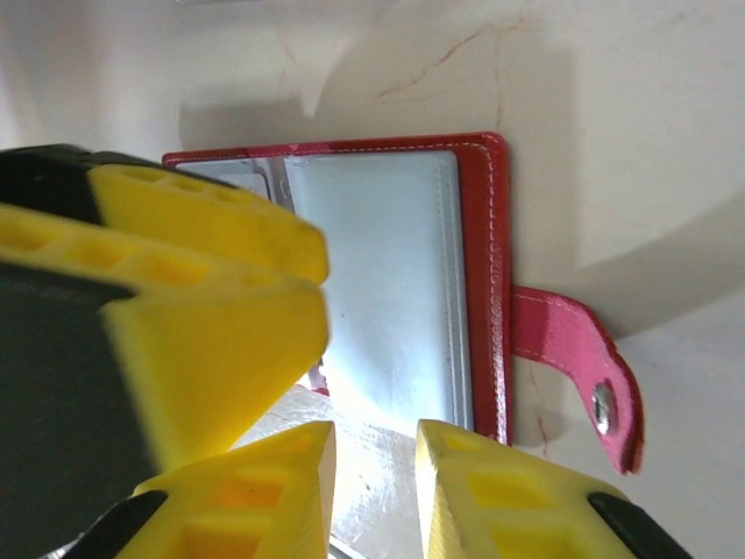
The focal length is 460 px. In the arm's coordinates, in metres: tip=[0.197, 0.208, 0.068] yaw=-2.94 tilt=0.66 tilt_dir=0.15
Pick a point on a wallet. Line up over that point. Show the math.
Wallet: at (431, 319)
Spot straight below the gripper: (484, 340)
Offset right in the picture ≈ -0.016 m
Offset up in the picture ≈ 0.003 m
Picture right, in the arm's axes = (cos(yaw), sin(yaw)) = (cos(-2.94), sin(-2.94)) = (-0.980, -0.200)
Picture up, in the arm's axes = (-sin(yaw), cos(yaw)) = (0.200, -0.980)
Move = offset right × picture right + offset up × picture up = -0.016 × (-0.980, -0.200) + 0.003 × (0.200, -0.980) = (0.016, 0.000) m
Goal = tip + move = (0.197, 0.208) + (0.016, 0.000) = (0.213, 0.208) m
Distance to move = √(0.016² + 0.000²) = 0.016 m
Already lined up (within 0.02 m)? 0.016 < 0.02, so yes
